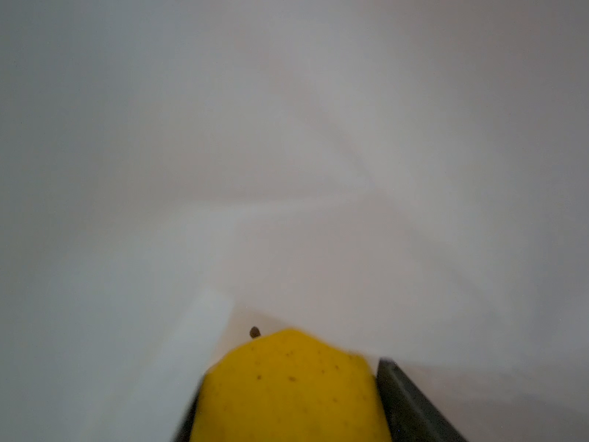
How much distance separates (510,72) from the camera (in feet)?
0.47

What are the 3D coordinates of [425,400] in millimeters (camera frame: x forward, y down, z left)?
(71, 47, -37)

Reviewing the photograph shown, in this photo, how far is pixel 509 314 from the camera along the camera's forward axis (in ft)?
0.35

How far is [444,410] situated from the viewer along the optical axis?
0.10 m

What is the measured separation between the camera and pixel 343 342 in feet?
0.42

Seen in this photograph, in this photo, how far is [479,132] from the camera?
0.453 feet

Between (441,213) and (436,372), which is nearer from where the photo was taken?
(436,372)

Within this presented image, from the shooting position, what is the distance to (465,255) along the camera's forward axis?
0.397ft

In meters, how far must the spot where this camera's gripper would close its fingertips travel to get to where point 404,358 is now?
0.06

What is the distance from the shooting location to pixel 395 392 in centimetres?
7.5

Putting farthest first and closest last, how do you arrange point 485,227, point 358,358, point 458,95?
point 458,95
point 485,227
point 358,358

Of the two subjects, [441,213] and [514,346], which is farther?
[441,213]

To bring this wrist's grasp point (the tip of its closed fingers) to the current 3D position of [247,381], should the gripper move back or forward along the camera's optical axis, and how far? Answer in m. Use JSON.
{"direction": "back", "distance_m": 0.023}

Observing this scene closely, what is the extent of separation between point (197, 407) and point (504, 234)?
0.14m

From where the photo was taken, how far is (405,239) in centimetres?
13.7

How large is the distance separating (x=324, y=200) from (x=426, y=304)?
0.266ft

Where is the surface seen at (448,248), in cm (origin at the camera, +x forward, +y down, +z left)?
(12.6, 1.3, -7.5)

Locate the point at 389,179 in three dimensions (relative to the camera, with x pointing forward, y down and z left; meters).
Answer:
(0.154, -0.023, -0.057)

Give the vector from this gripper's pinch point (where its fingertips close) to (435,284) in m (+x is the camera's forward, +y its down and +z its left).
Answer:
(0.028, -0.025, -0.071)

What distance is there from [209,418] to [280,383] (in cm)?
2.3

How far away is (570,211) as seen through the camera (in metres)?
0.11

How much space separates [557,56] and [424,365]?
15.7 centimetres

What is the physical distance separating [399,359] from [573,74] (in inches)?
5.95

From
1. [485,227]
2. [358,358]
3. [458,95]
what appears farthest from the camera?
[458,95]

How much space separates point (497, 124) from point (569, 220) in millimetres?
54
